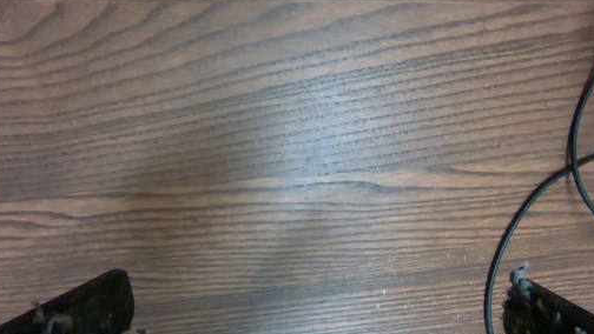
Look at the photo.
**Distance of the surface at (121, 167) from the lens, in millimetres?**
250 mm

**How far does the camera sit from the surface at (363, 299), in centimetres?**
26.4 cm

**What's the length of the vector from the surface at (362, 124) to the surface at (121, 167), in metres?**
0.160 m

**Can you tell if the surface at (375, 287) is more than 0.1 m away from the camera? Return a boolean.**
True

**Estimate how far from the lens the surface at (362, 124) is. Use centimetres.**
26.5 cm

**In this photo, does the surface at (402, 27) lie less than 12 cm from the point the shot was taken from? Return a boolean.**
False

